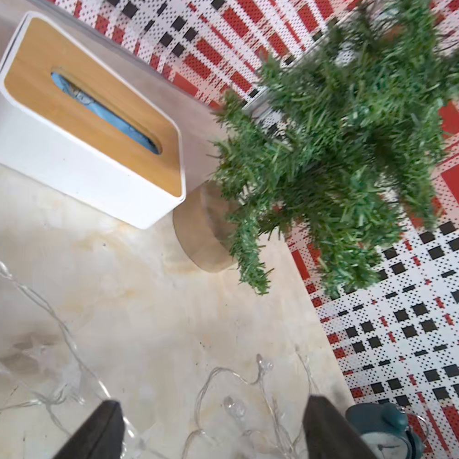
sideways move to the tissue box at pixel <57, 126>: Left: 11.8 centimetres
the tissue box at pixel <57, 126> along-axis offset from the jaw tips: 18.4 centimetres
